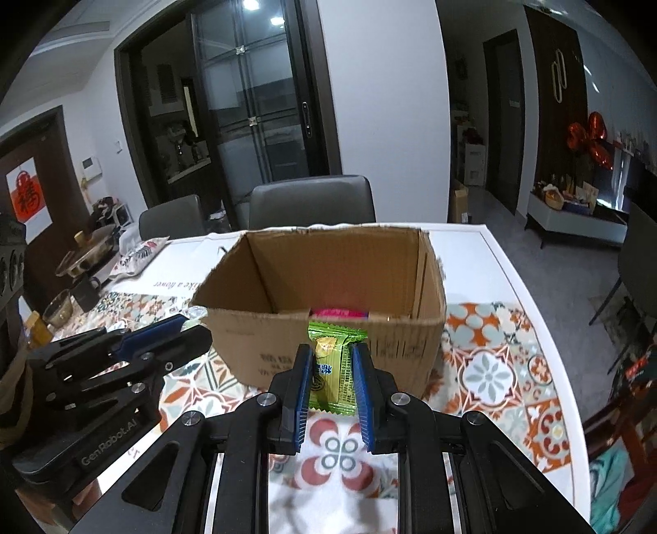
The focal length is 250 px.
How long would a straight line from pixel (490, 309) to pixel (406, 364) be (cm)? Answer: 25 cm
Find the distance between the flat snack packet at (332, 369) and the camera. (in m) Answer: 0.11 m
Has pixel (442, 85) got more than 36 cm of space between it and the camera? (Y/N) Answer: Y
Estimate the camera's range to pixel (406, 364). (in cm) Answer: 20 cm
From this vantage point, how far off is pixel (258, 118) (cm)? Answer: 122 cm
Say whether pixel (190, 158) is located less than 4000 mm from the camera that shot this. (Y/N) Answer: Y
